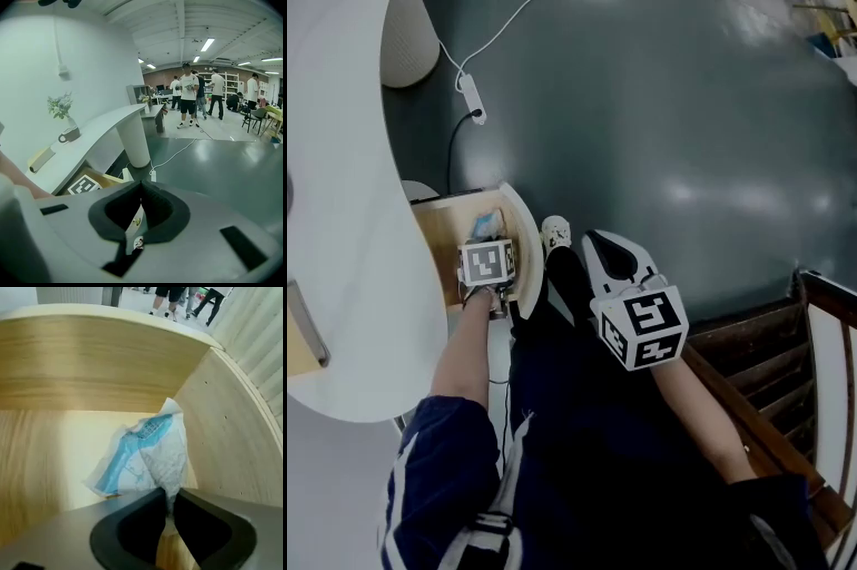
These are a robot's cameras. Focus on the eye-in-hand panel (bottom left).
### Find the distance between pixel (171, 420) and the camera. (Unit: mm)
About 105 mm.

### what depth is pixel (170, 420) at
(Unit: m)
I'd say 0.105 m.

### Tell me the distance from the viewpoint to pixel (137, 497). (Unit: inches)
3.3 in or so.

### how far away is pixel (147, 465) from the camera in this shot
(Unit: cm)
It's roughly 10.8 cm from the lens.

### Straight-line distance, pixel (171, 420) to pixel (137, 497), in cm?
It's about 6.4 cm.

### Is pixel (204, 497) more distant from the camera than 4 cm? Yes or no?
Yes

